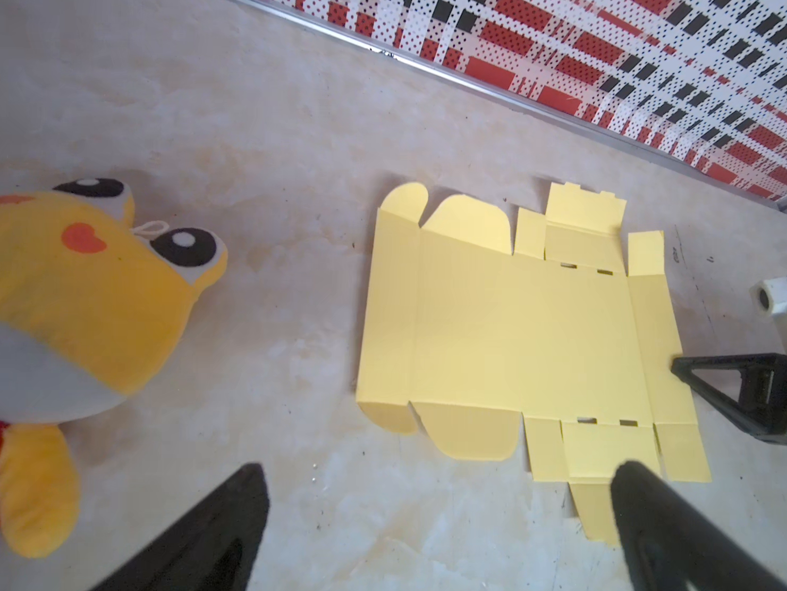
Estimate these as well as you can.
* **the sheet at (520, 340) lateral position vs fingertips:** 3.0 inches right
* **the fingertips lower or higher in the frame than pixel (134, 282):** lower
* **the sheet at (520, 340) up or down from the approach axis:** down
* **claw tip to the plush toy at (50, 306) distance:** 6.6 inches
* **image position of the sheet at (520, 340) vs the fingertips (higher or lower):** higher
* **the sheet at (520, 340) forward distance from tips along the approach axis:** 8.2 inches
